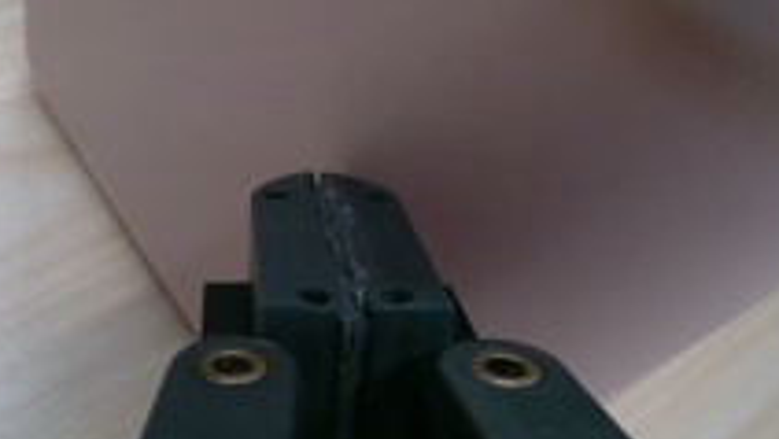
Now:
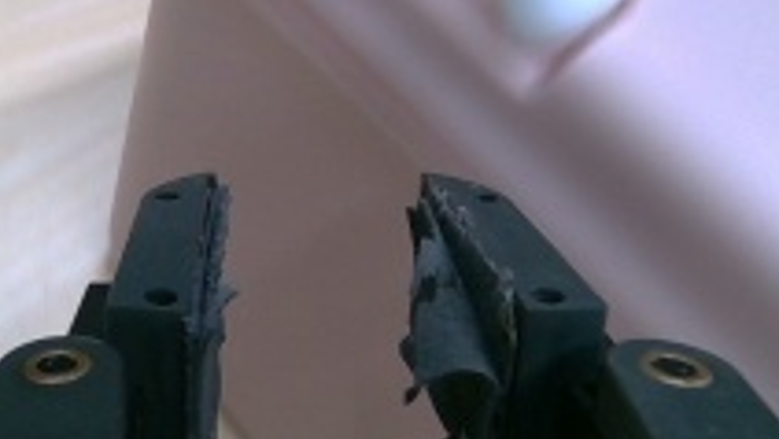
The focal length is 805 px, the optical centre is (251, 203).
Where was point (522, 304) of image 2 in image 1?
on the gripper
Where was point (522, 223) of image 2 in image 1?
on the gripper
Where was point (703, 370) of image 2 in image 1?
on the gripper
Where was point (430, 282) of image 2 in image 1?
on the gripper
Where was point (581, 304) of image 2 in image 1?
on the gripper
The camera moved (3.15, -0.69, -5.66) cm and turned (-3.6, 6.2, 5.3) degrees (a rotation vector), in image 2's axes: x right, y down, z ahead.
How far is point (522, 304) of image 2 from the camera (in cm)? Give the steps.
Same point in image 1: it moves with the camera, so can't triangulate
Depth by eye ≈ 7.5 cm
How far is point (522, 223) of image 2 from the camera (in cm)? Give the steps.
Same point in image 1: it moves with the camera, so can't triangulate
Depth by eye ≈ 9.1 cm
